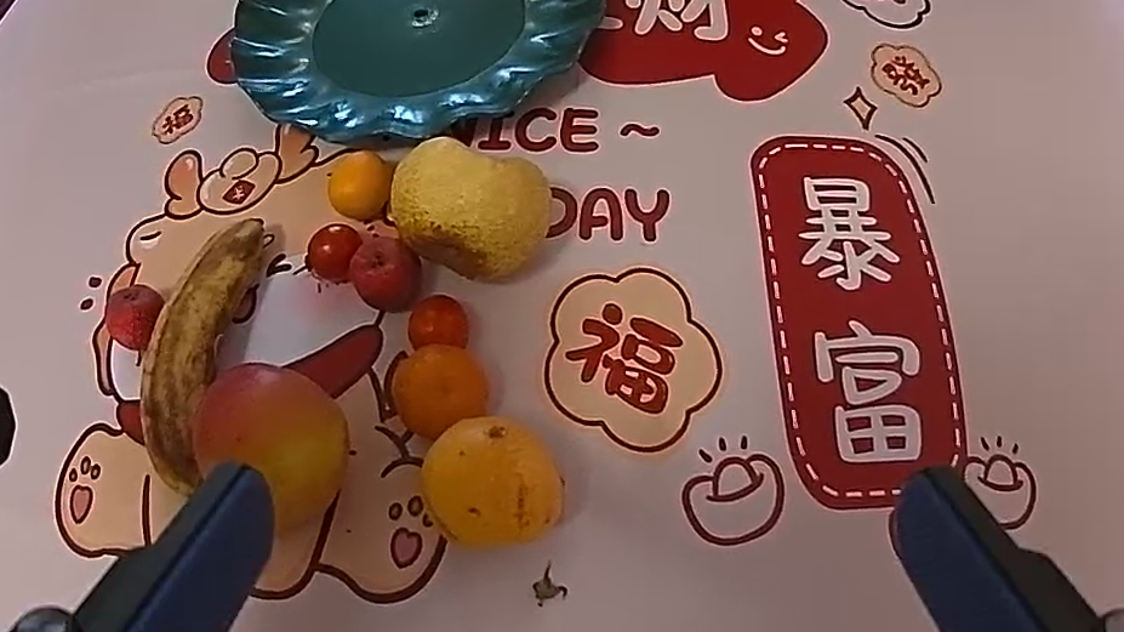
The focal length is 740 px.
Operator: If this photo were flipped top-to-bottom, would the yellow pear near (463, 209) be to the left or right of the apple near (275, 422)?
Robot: right
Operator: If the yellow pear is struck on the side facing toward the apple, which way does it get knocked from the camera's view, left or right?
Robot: right
